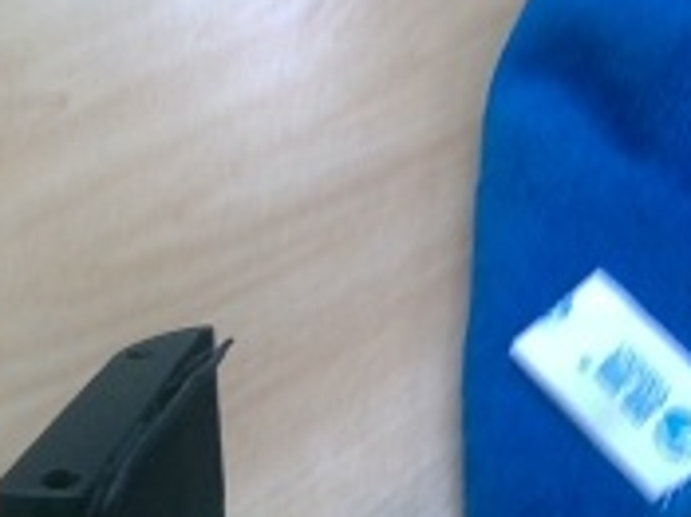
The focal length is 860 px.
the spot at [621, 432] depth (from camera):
13 centimetres
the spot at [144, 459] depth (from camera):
7 centimetres
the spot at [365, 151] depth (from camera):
20 centimetres
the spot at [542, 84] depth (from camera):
19 centimetres
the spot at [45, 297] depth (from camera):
18 centimetres
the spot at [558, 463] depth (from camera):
14 centimetres
